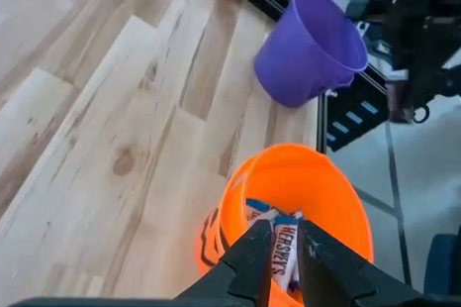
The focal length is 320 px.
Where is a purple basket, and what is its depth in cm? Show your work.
Pixel: (310, 53)
Endpoints: (277, 24), (339, 86)
Apparent size = √((339 − 277)² + (86 − 24)²) = 88 px
Real size ≈ 12.2 cm
Distance from the camera = focal length × real size / apparent size = 320 × 12.2 / 88 = 44.4 cm
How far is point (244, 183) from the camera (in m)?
0.24
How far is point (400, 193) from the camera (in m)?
2.43
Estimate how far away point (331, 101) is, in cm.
72.7
